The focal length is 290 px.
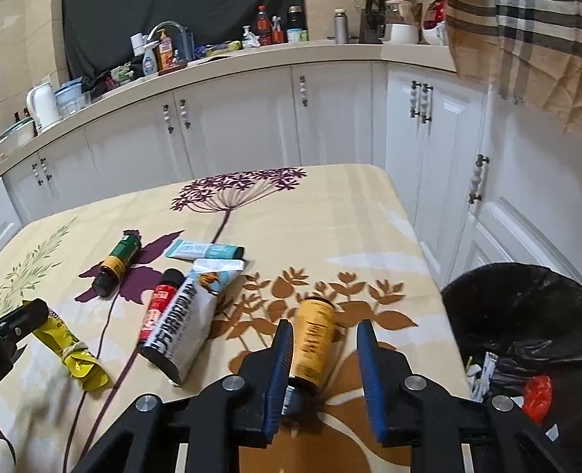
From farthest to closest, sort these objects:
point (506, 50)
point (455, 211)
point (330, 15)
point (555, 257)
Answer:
1. point (330, 15)
2. point (455, 211)
3. point (555, 257)
4. point (506, 50)

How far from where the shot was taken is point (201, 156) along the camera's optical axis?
107.1cm

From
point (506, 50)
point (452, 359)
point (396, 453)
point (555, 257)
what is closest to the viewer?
point (396, 453)

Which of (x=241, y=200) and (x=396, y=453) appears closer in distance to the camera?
(x=396, y=453)

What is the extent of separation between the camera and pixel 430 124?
2.276 feet

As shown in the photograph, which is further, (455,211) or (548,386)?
(455,211)

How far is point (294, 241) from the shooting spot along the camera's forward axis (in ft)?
0.800

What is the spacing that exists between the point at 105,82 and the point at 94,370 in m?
1.768

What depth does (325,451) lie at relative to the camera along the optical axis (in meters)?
0.109

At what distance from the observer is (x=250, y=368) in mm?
85

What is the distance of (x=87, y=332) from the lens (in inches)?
7.54

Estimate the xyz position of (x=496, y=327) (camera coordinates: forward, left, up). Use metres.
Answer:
(0.294, -0.265, -0.116)

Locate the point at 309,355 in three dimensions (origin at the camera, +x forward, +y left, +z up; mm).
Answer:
(125, -8, -54)

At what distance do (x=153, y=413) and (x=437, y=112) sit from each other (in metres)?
0.809

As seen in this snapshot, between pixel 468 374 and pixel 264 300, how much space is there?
26.9cm

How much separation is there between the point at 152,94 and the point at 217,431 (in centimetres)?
112.6

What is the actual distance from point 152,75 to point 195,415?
5.598 feet

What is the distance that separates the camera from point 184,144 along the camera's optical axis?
40.62 inches

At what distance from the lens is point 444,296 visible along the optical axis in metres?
0.261

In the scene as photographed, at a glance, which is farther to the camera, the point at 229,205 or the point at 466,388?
the point at 229,205

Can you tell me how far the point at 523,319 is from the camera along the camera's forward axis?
27.5cm

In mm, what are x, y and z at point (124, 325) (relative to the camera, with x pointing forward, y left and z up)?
(193, 133, -66)

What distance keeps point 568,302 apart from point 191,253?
1.402 feet
